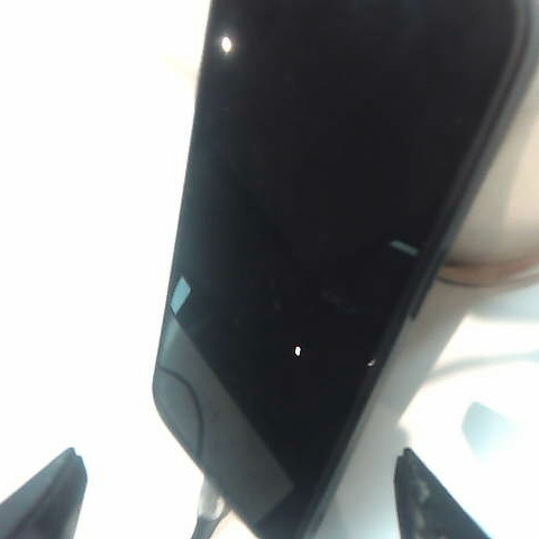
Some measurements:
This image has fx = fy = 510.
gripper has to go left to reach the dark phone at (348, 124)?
no
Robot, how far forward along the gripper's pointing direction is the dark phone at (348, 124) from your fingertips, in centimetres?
4.7 centimetres
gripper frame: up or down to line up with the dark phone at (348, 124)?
up
